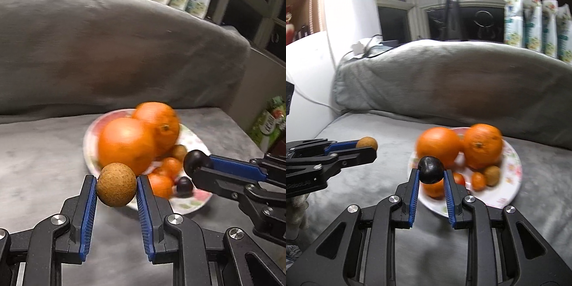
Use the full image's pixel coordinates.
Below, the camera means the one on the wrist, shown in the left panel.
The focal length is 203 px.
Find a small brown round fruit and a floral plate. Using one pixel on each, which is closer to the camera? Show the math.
Small brown round fruit: at (116, 184), depth ≈ 10.8 cm
Floral plate: at (199, 200), depth ≈ 20.9 cm
Comparison: 10.8 < 20.9
Answer: small brown round fruit
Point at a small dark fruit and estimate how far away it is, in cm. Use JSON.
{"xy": [184, 185], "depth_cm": 21.8}
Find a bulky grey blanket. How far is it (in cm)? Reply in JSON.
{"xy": [42, 42], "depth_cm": 21.5}
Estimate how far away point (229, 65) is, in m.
0.39
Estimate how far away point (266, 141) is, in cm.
63.7
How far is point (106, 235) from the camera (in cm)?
18.3
